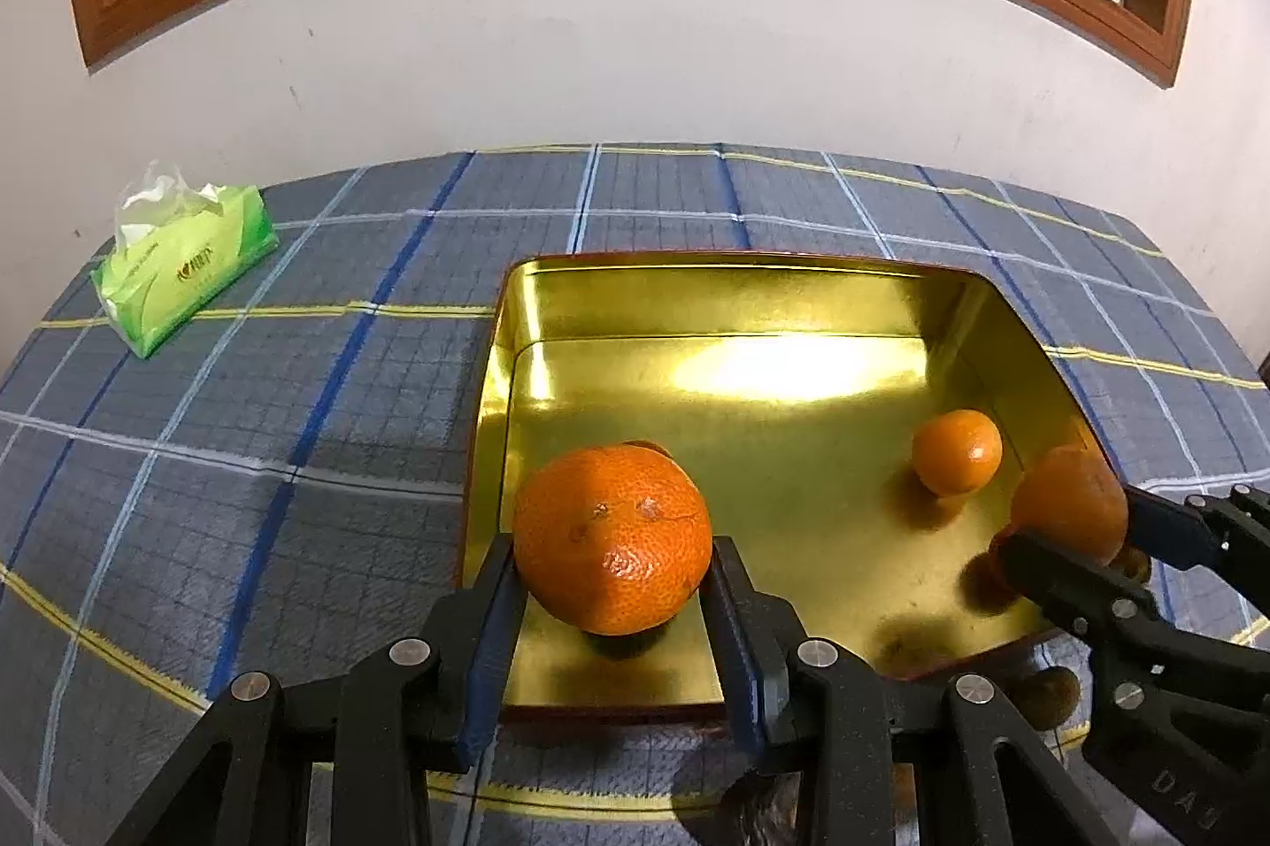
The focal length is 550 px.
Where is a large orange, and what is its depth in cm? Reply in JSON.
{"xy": [613, 542], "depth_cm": 9.5}
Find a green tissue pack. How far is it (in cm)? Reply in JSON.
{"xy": [184, 267], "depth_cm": 26.4}
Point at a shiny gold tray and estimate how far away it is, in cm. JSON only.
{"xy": [740, 265], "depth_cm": 22.6}
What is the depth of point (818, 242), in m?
0.324
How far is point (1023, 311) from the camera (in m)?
0.288
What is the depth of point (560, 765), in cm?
13.7
